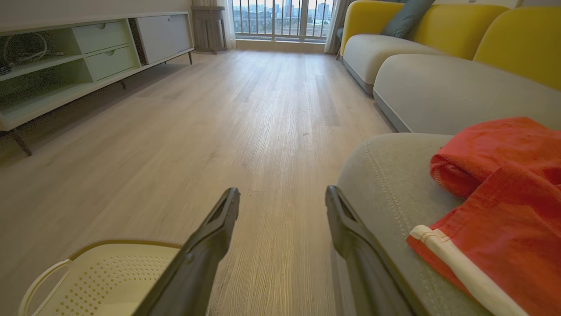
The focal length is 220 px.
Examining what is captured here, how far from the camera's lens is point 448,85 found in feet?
2.676

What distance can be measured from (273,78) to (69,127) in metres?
1.587

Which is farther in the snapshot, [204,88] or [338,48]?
[338,48]

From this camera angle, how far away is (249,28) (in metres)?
3.594

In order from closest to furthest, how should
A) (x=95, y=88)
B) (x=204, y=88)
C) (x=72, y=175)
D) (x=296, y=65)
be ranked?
1. (x=72, y=175)
2. (x=95, y=88)
3. (x=204, y=88)
4. (x=296, y=65)

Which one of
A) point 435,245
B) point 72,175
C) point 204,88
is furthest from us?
point 204,88

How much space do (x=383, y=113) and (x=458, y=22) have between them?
2.801 feet

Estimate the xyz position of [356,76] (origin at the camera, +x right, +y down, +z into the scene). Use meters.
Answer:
(0.694, -0.747, 1.971)

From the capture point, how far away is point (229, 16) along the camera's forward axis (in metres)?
3.257

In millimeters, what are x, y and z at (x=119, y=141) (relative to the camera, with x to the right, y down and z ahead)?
(-830, -88, 1103)

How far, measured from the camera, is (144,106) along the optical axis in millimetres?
1483

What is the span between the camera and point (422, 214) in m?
0.270

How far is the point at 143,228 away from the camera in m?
0.671

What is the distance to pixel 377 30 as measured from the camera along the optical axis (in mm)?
2429

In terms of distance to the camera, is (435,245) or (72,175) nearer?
(435,245)

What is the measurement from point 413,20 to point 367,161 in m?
2.316

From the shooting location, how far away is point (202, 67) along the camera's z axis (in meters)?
2.427

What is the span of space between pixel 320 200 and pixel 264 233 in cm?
23.8

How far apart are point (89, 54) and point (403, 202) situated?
171.6cm

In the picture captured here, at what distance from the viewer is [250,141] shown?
44.00 inches

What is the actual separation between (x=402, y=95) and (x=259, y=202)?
91.3cm

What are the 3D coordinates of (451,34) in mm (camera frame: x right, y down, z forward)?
(1243, -894, 1521)

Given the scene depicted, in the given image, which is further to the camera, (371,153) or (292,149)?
(292,149)
